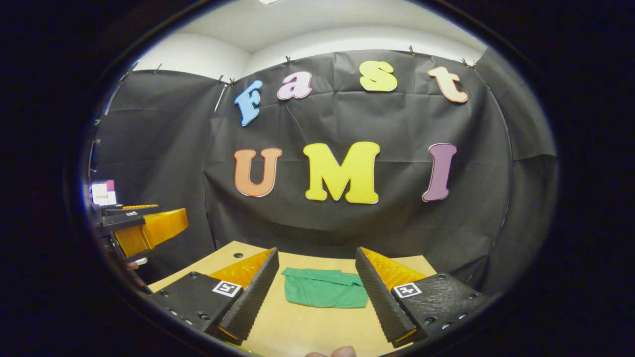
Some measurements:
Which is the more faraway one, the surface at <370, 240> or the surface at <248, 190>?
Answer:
the surface at <248, 190>
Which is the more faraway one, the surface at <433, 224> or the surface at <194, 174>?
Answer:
the surface at <194, 174>
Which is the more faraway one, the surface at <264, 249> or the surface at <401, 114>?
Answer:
the surface at <264, 249>
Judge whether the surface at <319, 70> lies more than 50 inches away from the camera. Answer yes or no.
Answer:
no
